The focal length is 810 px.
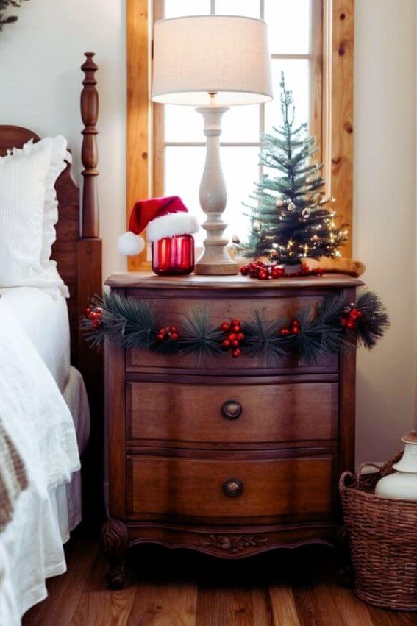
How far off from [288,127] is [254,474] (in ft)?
3.42

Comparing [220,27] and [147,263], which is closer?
[220,27]

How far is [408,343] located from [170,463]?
103cm

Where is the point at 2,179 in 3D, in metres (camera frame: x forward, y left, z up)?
(2.46, 0.63, 0.41)

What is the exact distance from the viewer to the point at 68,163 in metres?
2.70

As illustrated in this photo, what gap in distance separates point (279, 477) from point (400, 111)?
134cm

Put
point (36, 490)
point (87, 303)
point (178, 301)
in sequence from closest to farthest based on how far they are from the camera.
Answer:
point (36, 490) → point (178, 301) → point (87, 303)

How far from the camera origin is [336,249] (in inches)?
97.3

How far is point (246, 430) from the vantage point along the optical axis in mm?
2187

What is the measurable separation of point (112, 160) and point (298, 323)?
1.01 m

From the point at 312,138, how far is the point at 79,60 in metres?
0.87

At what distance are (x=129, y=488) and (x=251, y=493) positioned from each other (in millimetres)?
332

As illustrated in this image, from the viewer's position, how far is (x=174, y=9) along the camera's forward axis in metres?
2.83

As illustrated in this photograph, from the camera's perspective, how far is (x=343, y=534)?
2230mm

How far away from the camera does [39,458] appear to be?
1.61 m

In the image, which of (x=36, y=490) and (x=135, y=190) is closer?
(x=36, y=490)

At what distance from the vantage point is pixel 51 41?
2.74 meters

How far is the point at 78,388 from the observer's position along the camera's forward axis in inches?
102

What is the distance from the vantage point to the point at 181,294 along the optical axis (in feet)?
7.11

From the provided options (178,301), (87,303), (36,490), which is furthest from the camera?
(87,303)

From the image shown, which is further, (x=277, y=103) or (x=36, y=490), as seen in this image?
(x=277, y=103)

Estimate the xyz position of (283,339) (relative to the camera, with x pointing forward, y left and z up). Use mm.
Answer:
(2154, -198, -70)

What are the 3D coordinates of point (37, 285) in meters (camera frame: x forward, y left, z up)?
(2.48, 0.52, 0.09)
